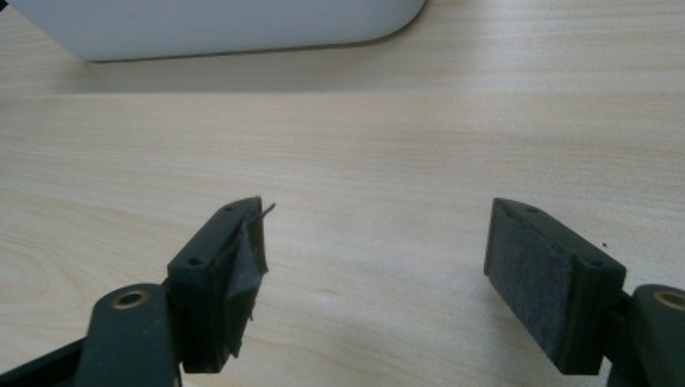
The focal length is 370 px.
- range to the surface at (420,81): 7 inches
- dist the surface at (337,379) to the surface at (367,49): 6 inches
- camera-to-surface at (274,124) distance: 7 inches
